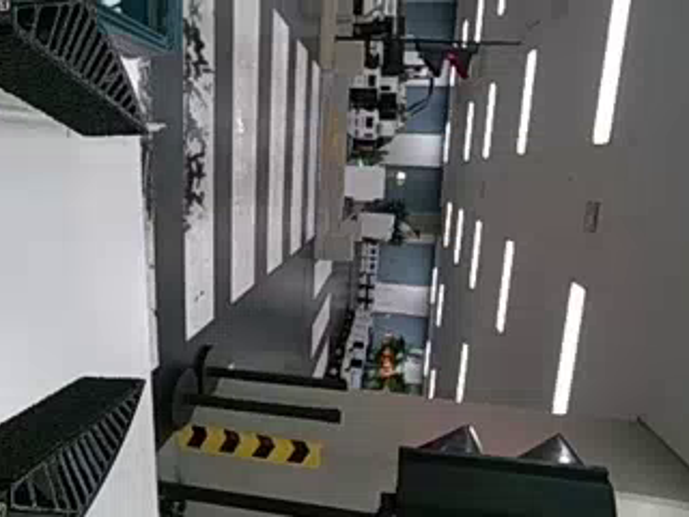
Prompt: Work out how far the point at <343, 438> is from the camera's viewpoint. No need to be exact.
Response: 262cm

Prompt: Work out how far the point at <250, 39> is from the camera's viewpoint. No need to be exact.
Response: 328cm

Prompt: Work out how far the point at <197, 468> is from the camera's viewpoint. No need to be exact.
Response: 253cm

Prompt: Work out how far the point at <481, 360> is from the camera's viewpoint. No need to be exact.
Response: 753cm

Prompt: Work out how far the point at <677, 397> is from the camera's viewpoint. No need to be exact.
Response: 268cm

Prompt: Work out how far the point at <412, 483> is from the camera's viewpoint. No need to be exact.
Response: 168cm

